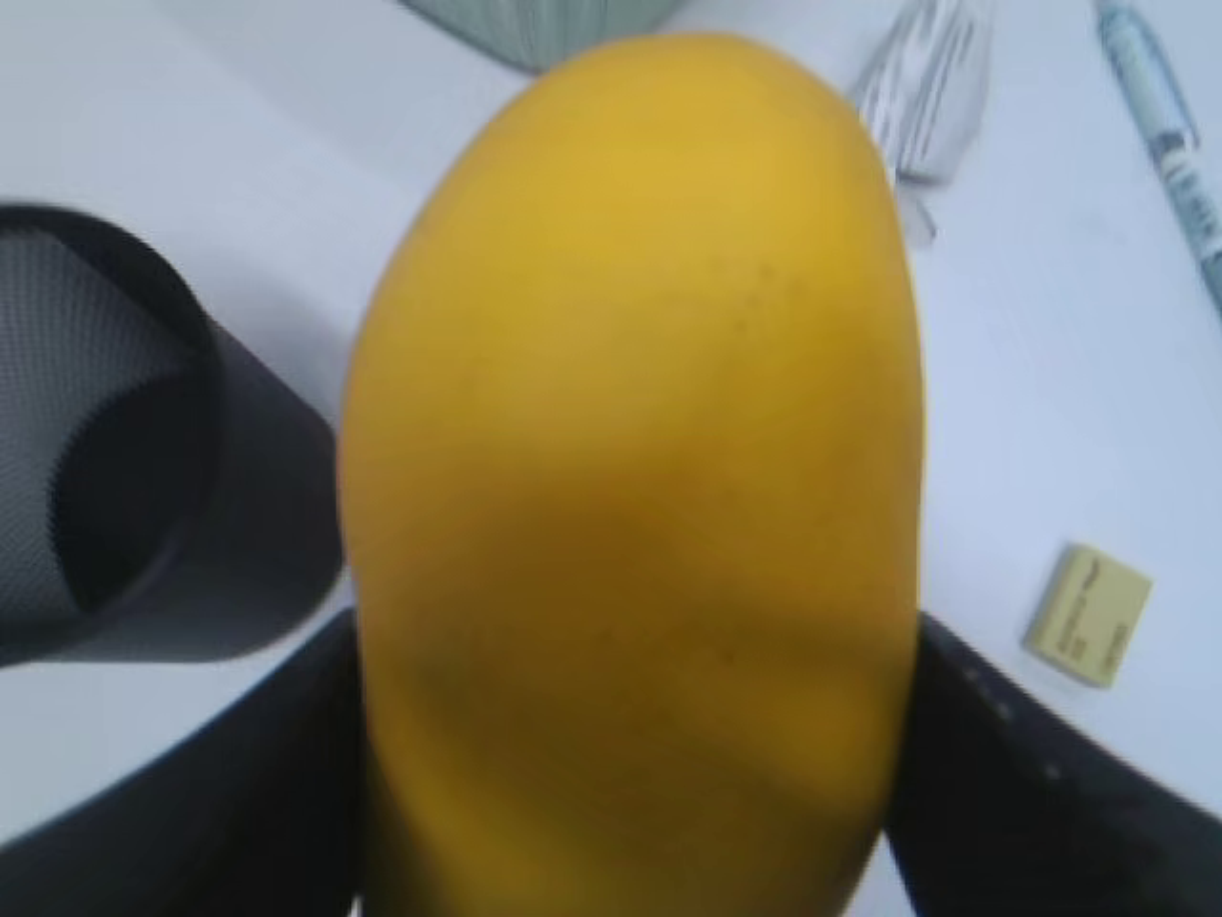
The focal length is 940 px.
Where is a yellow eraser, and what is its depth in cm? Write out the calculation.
Position in the image: (1089, 619)
Edge pixels: (1065, 670), (1114, 560)
Size in the image = √((1114 - 1065)² + (670 - 560)²) = 120 px
Actual size ≈ 3.2 cm
Distance = focal length × actual size / size in the image = 940 × 3.2 / 120 = 25.1 cm
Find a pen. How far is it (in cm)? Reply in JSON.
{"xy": [1131, 42], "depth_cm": 28.4}
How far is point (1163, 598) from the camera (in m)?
0.26
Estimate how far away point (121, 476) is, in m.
0.25
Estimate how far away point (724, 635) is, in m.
0.08
